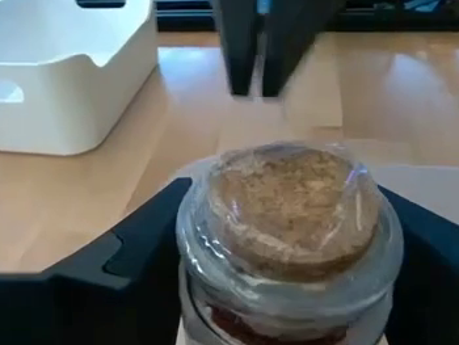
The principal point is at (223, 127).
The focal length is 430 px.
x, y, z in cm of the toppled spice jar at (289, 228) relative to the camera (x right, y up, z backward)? (1.1, -1.7, -7.2)
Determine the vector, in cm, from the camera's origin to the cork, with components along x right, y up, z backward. (1.3, -1.3, -7.6)
